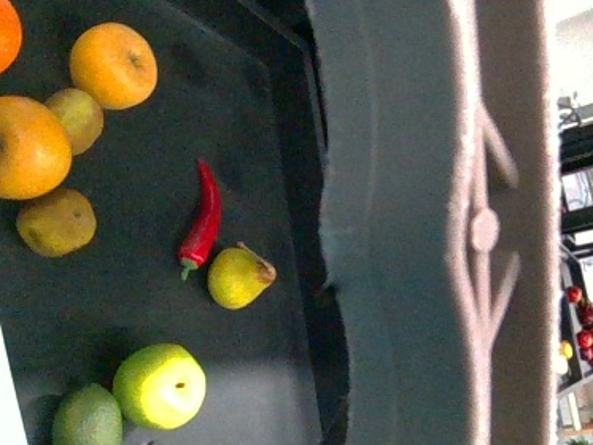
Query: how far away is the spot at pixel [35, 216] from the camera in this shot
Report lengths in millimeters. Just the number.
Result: 536
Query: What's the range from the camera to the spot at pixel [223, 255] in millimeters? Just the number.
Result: 761
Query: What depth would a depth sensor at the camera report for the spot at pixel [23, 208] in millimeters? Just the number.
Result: 543
